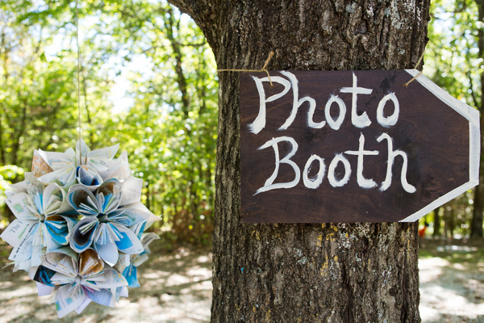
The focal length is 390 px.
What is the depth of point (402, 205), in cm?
60.1
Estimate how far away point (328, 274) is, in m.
0.600
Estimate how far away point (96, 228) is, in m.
0.629
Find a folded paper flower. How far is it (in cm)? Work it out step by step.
Location: (78, 280)
Edges: (31, 271), (127, 290)
Size in pixels = sqrt((127 - 31)**2 + (290 - 271)**2) = 98 px
Real size ~ 16.0 cm
Depth = focal length * real size / size in pixels = 390 * 16.0 / 98 = 63.7 cm
